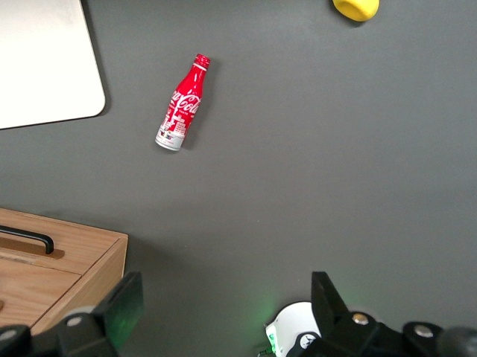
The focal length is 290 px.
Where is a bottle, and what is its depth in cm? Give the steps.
Pixel: (186, 98)
Endpoints: (164, 147), (204, 57)
Span in pixels = √((204 - 164)² + (147 - 57)²) = 98 px
True span ≈ 18.7 cm
Distance = focal length × true span / span in pixels = 290 × 18.7 / 98 = 55.3 cm
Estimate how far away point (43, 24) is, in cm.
54.3
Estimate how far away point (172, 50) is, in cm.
56.0
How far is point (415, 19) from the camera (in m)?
0.549
